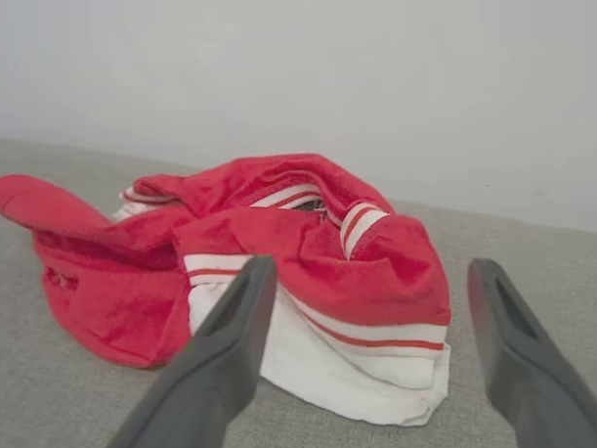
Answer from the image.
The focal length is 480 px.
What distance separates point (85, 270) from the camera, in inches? 11.3 inches
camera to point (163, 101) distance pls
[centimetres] 60.1 centimetres
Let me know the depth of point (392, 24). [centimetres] 47.4 centimetres
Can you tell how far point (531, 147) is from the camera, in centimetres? 49.3 centimetres
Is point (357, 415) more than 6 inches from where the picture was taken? Yes
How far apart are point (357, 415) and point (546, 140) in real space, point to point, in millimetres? 390 millimetres
